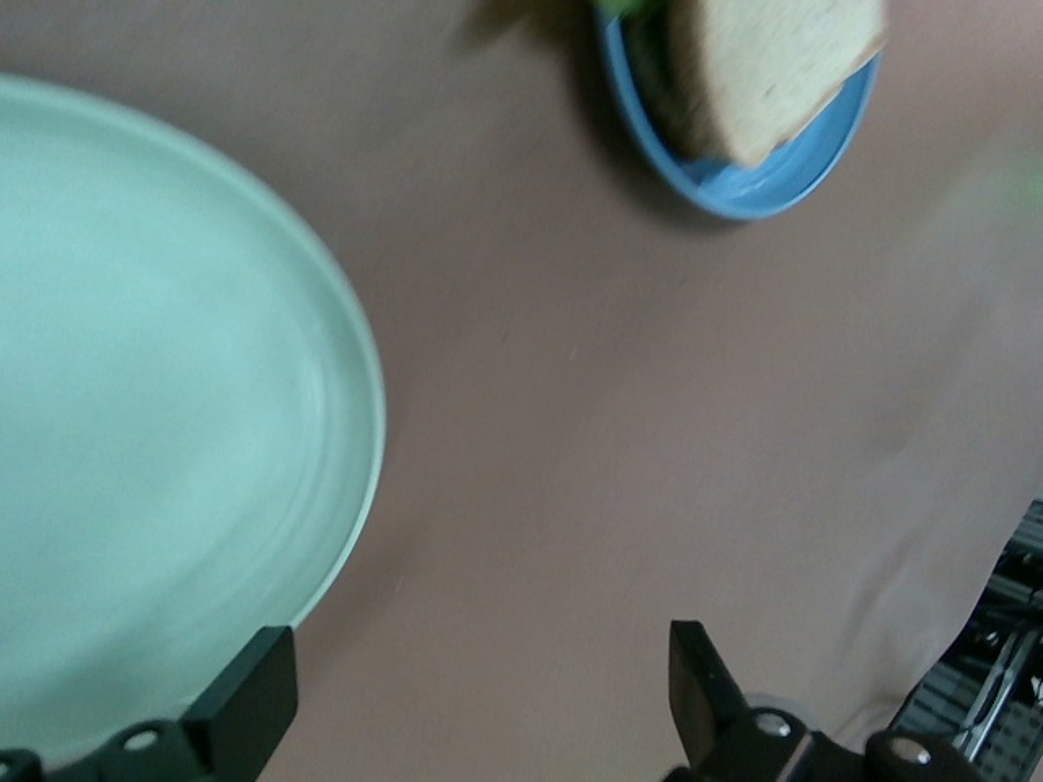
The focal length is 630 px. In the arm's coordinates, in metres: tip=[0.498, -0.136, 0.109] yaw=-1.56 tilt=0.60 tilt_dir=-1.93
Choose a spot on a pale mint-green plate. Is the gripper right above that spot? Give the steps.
Pale mint-green plate: at (193, 391)
Where the gripper would land: (364, 501)
Error right in the image ≈ -0.050 m
Error up in the image ≈ 0.050 m
Image right, in the arm's axes = (cos(yaw), sin(yaw)) = (cos(-1.56), sin(-1.56)) = (0.011, -1.000)
Image up, in the arm's axes = (-sin(yaw), cos(yaw)) = (1.000, 0.011)
Move = error right × image right + error up × image up = -0.050 × (0.011, -1.000) + 0.050 × (1.000, 0.011) = (0.049, 0.051) m
Target = tip + move = (0.498, -0.136) + (0.049, 0.051) = (0.547, -0.085) m
Distance to move = √(0.049² + 0.051²) = 0.071 m
Lined up (within 0.02 m)? 0.071 ≥ 0.02, so no
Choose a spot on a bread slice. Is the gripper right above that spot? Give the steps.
Bread slice: at (758, 65)
Where the gripper would land: (364, 501)
Error right in the image ≈ 0.180 m
Error up in the image ≈ 0.163 m
Image right, in the arm's axes = (cos(yaw), sin(yaw)) = (cos(-1.56), sin(-1.56)) = (0.011, -1.000)
Image up, in the arm's axes = (-sin(yaw), cos(yaw)) = (1.000, 0.011)
Move = error right × image right + error up × image up = 0.180 × (0.011, -1.000) + 0.163 × (1.000, 0.011) = (0.165, -0.178) m
Target = tip + move = (0.498, -0.136) + (0.165, -0.178) = (0.663, -0.314) m
Distance to move = √(0.165² + (-0.178)²) = 0.243 m
Lined up (within 0.02 m)? 0.243 ≥ 0.02, so no
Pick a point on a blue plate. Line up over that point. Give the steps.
Blue plate: at (729, 191)
Where the gripper would land: (364, 501)
Error right in the image ≈ 0.207 m
Error up in the image ≈ 0.113 m
Image right, in the arm's axes = (cos(yaw), sin(yaw)) = (cos(-1.56), sin(-1.56)) = (0.011, -1.000)
Image up, in the arm's axes = (-sin(yaw), cos(yaw)) = (1.000, 0.011)
Move = error right × image right + error up × image up = 0.207 × (0.011, -1.000) + 0.113 × (1.000, 0.011) = (0.115, -0.206) m
Target = tip + move = (0.498, -0.136) + (0.115, -0.206) = (0.613, -0.342) m
Distance to move = √(0.115² + (-0.206)²) = 0.236 m
Lined up to begin with (within 0.02 m)? 0.236 ≥ 0.02, so no
